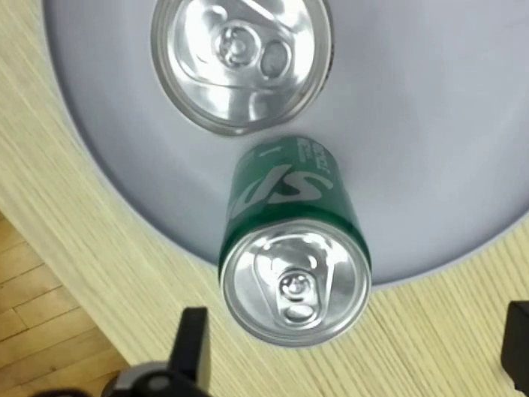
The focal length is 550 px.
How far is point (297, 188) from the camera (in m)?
0.20
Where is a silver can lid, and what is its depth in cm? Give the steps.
Location: (240, 49)
Edges: (155, 67), (329, 67)
Size in the image = 329 - 155 = 174 px
Real size ≈ 5.2 cm
Distance from the camera = focal length · real size / size in the image = 550 · 5.2 / 174 = 16.4 cm
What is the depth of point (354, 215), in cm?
20.9
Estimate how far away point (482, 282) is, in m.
0.31
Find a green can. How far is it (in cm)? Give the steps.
Location: (294, 256)
Edges: (219, 269), (356, 220)
Size in the image = √((356 - 219)² + (269 - 220)²) = 145 px
Real size ≈ 5.2 cm
Distance from the camera = focal length · real size / size in the image = 550 · 5.2 / 145 = 19.7 cm
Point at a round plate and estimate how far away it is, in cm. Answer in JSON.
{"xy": [454, 115], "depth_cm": 26.8}
